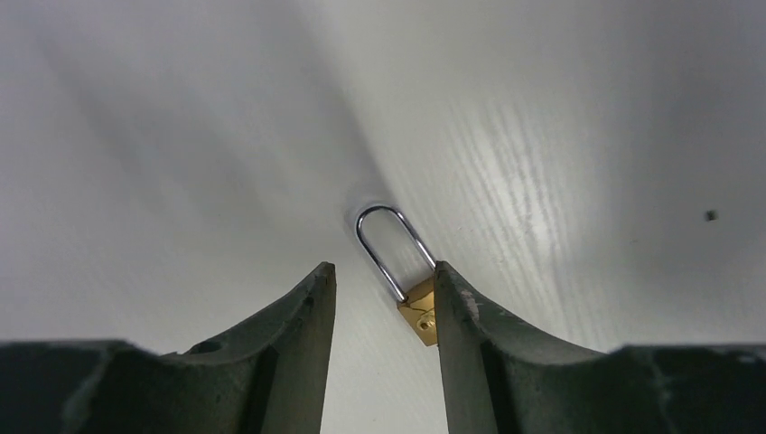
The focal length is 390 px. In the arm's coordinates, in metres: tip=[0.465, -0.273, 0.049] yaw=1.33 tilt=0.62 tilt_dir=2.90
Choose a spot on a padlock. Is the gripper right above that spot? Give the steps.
Padlock: at (413, 300)
Where the gripper would land: (384, 240)
Error right in the picture ≈ 0.013 m
Error up in the picture ≈ -0.026 m
Picture right, in the arm's axes = (cos(yaw), sin(yaw)) = (cos(1.33), sin(1.33)) = (0.238, 0.971)
Picture up, in the arm's axes = (-sin(yaw), cos(yaw)) = (-0.971, 0.238)
Move = error right × picture right + error up × picture up = 0.013 × (0.238, 0.971) + (-0.026) × (-0.971, 0.238) = (0.028, 0.006) m
New position = tip + move = (0.465, -0.273) + (0.028, 0.006) = (0.493, -0.267) m
Length of the move = √(0.028² + 0.006²) = 0.029 m
Lined up (within 0.02 m)? 0.029 ≥ 0.02, so no
